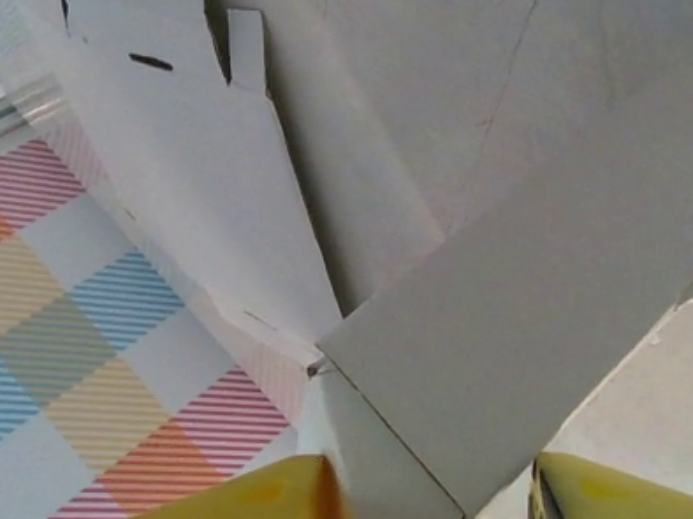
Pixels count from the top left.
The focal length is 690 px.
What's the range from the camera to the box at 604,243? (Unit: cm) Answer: 10.1cm.
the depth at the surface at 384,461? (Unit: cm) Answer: 8.8cm.
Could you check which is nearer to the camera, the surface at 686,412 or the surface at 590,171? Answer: The surface at 590,171.
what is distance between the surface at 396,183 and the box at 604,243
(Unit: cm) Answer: 19.6cm.
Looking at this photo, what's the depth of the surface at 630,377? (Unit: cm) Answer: 25.4cm.
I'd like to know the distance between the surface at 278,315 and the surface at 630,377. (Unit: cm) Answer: 24.5cm.
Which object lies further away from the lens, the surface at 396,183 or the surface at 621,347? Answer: The surface at 396,183.
